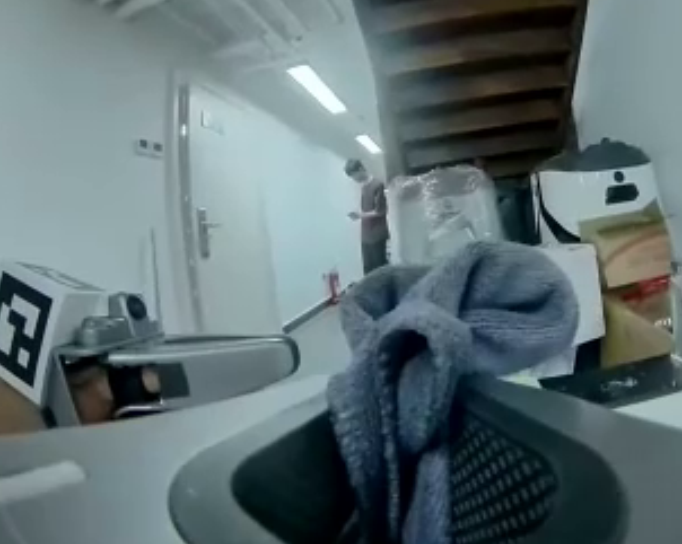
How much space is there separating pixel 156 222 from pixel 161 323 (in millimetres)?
577

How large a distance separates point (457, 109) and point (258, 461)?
2426 millimetres

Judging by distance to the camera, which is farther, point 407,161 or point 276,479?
point 407,161

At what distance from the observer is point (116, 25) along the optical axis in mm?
1496

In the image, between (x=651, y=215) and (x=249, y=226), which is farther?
(x=249, y=226)

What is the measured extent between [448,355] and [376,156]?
4.92m

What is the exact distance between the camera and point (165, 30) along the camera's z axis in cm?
184.6

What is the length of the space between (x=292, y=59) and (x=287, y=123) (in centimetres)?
107.9

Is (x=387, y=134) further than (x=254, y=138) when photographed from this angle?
No

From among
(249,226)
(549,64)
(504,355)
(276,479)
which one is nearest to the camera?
(276,479)

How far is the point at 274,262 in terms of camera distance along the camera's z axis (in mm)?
3131

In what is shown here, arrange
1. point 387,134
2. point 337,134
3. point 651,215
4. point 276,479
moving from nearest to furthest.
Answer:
1. point 276,479
2. point 651,215
3. point 387,134
4. point 337,134

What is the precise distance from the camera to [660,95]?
900mm

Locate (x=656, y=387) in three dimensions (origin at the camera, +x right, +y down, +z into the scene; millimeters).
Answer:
(448, 199, 373)

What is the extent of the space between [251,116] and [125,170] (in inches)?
57.20

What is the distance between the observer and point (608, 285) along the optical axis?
961mm

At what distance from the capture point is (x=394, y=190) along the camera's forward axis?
5.023ft

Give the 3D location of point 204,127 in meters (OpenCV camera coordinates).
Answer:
(-1.007, -0.982, 2.261)

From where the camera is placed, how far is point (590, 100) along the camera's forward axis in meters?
1.50

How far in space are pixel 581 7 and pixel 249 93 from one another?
8.803 feet

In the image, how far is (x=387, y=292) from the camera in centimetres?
12.1

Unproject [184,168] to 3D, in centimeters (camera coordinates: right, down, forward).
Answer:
(-102.9, -62.8, 209.1)

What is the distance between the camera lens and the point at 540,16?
4.354 ft
